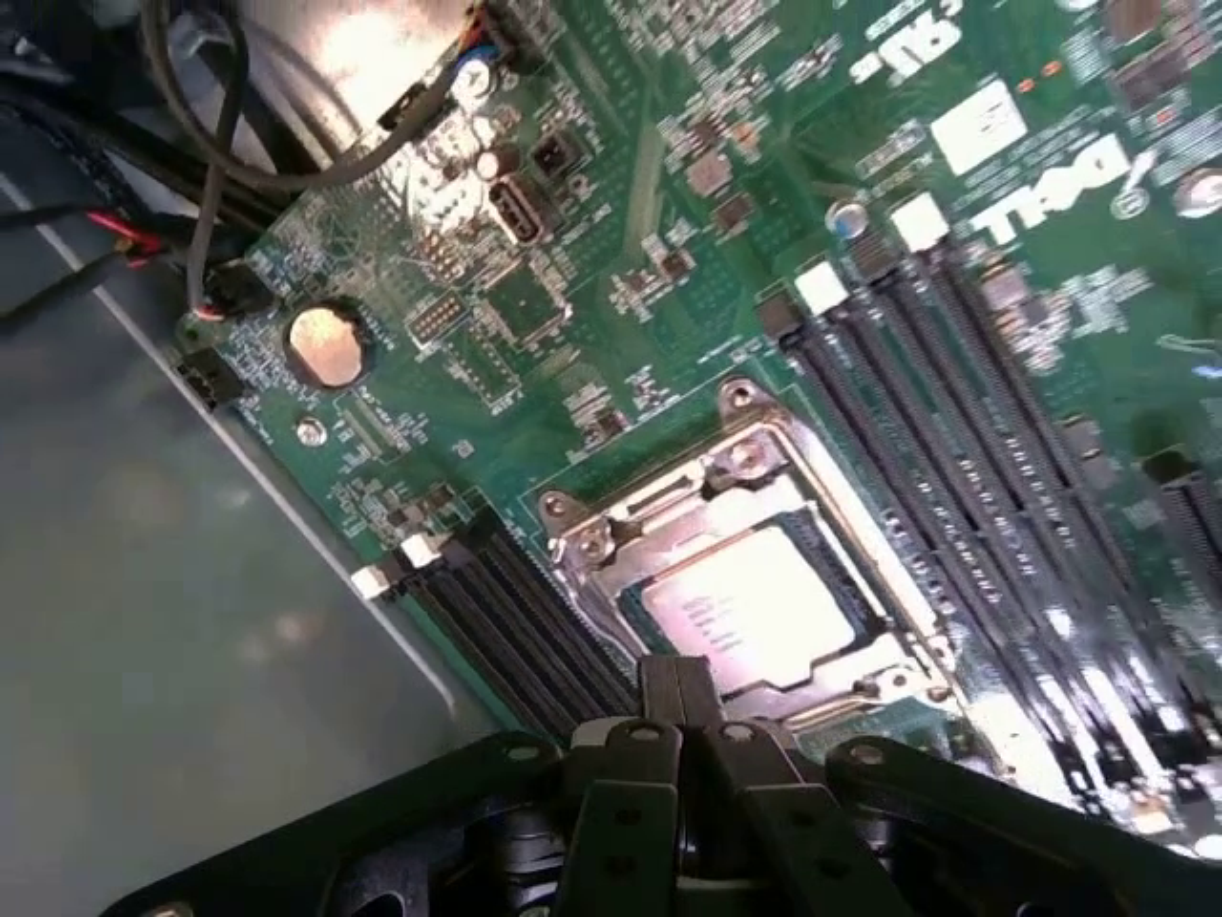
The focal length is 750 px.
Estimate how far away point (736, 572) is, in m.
0.181
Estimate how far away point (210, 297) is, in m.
0.170
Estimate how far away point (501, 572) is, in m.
0.203
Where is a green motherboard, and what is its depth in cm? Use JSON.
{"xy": [697, 195], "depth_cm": 15.5}
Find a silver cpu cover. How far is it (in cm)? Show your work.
Position in the image: (749, 553)
Endpoints: (673, 645), (871, 515)
Span in the image = √((871 − 673)² + (645 − 515)²) = 237 px
Actual span ≈ 5.9 cm
Depth = focal length × actual span / span in the image = 750 × 5.9 / 237 = 18.7 cm
